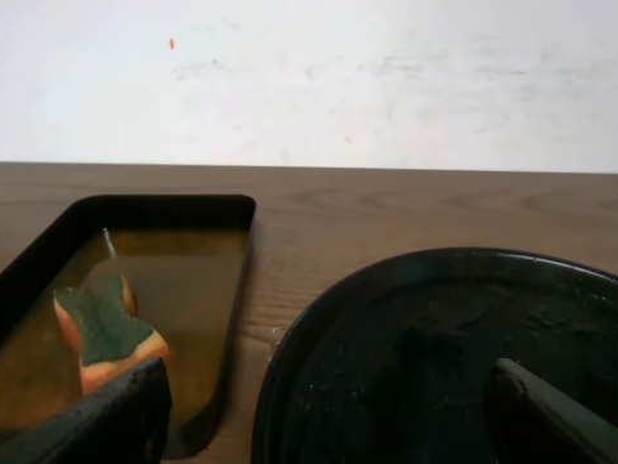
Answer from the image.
[request] Does point [567, 45] or point [137, 215] sit farther from the camera?
[reply] Point [567, 45].
[request] From point [21, 196], how far is point [567, 45]?
[reply] 0.727 m.
[request] the camera and point [21, 196] less than 1 m apart?
[reply] Yes.
[request] depth of point [233, 295]
[reply] 0.360 m.
[request] Find the depth of point [189, 306].
[reply] 0.349 m.
[request] Let me know the depth of point [224, 358].
[reply] 0.279 m.
[request] Work out how far point [48, 26] is from the camera's viewpoint.
[reply] 0.553 m.
[request] In three-dimensional space, how far apart are point [137, 215] and point [233, 295]?
[reply] 0.151 m.
